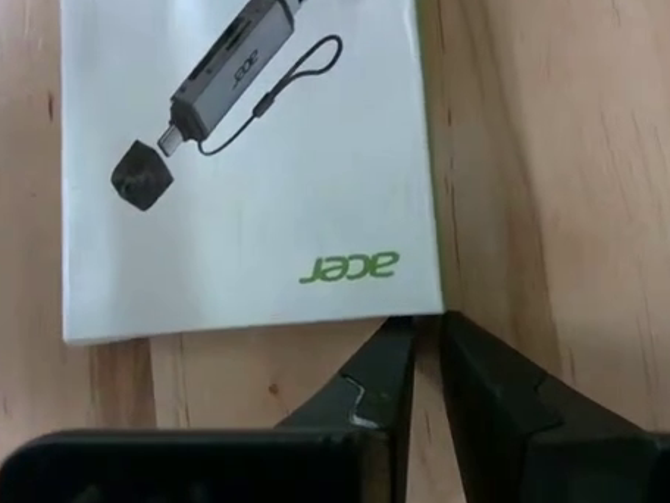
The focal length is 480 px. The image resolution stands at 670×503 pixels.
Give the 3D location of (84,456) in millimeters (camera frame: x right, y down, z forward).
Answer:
(-17, 14, 35)

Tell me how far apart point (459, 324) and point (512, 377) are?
0.080 feet

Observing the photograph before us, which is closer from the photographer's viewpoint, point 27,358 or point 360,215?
point 360,215

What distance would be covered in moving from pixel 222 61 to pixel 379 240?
5.4cm

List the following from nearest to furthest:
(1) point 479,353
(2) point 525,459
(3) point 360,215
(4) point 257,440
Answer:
(4) point 257,440 < (2) point 525,459 < (1) point 479,353 < (3) point 360,215

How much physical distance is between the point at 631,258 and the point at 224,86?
0.100 m

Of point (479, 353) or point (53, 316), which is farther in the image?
point (53, 316)

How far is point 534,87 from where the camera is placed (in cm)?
10.9

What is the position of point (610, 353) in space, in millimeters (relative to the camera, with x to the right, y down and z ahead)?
(61, 23, 99)

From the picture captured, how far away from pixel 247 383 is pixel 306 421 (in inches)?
2.21

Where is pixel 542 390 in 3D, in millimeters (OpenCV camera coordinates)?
(30, 20, 64)

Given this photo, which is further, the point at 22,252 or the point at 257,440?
the point at 22,252

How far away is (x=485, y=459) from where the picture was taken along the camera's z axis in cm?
7.0

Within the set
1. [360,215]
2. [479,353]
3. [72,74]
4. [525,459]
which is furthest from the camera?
[72,74]

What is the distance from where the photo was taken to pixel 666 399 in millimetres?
96

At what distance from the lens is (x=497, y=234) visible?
10.7cm

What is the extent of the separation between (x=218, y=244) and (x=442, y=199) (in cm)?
5.2

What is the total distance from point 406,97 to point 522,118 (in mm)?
30

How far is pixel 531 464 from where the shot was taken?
0.054m

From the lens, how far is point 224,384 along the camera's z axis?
0.114m

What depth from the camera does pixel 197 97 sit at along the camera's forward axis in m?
0.112

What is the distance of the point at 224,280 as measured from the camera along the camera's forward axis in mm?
108

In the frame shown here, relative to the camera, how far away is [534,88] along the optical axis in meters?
0.108
